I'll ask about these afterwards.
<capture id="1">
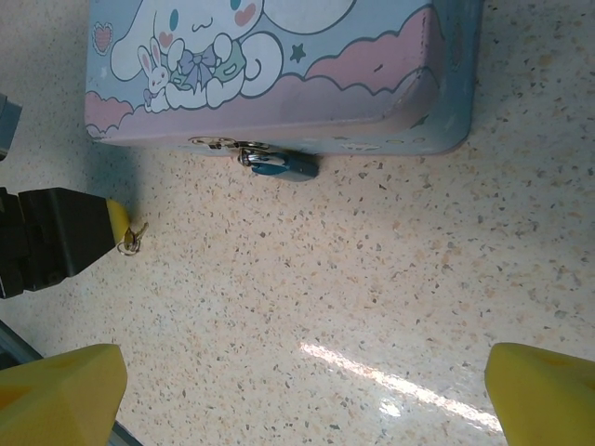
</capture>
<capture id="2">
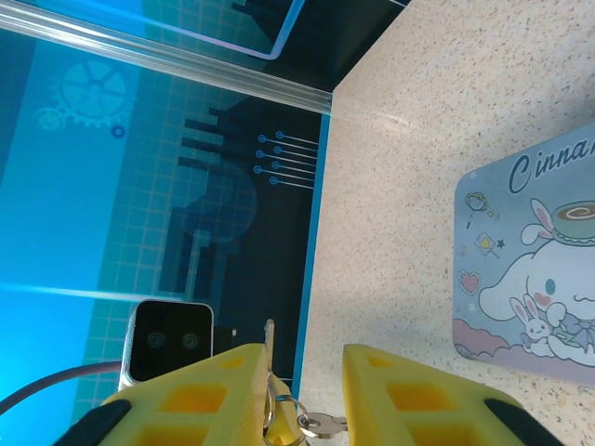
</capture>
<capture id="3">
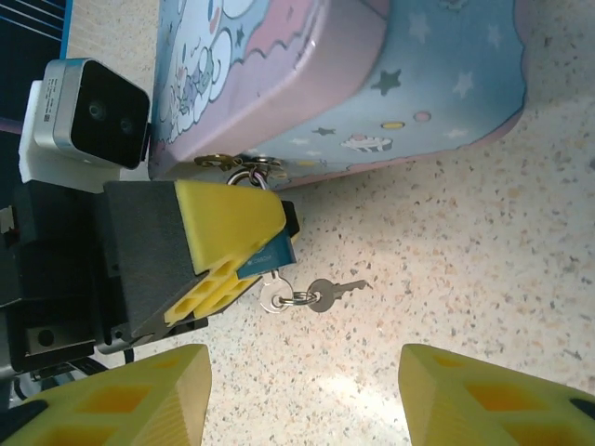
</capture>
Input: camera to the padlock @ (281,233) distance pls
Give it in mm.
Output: approximately 142 millimetres
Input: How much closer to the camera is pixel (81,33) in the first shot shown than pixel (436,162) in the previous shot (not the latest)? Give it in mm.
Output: 70 millimetres
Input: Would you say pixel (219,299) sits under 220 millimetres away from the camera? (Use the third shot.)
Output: yes
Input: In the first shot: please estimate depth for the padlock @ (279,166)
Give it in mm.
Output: approximately 173 millimetres
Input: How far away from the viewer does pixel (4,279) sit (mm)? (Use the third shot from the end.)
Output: approximately 211 millimetres
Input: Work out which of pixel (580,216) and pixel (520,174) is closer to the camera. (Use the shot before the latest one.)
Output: pixel (580,216)
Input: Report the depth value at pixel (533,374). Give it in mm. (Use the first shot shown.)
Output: approximately 76 millimetres
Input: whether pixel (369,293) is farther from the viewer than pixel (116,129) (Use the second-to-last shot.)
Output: no
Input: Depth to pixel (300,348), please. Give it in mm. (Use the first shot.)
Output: approximately 200 millimetres
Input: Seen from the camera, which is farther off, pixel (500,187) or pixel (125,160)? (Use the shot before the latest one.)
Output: pixel (125,160)
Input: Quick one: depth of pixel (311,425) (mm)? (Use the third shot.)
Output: approximately 204 millimetres
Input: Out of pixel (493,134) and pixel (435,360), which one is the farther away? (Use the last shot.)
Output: pixel (493,134)
